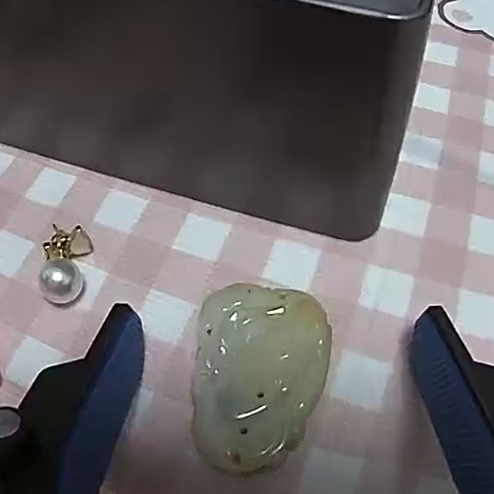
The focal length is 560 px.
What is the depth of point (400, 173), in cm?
15.7
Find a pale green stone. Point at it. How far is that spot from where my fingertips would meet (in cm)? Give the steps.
Where the fingertips would meet: pixel (277, 331), depth ≈ 12.9 cm
Pale green stone: pixel (261, 385), depth ≈ 10.9 cm
Forward = object depth - fingertip depth = 10.9 - 12.9 = -2.0 cm
Right of the fingertips ≈ -0.4 cm
Down from the fingertips ≈ 0.6 cm
Straight-line distance = √(forward² + right² + down²) = √((-2.0)² + (-0.4)² + 0.6²) = 2.1 cm
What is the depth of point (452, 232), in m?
0.14
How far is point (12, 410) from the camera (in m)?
0.07
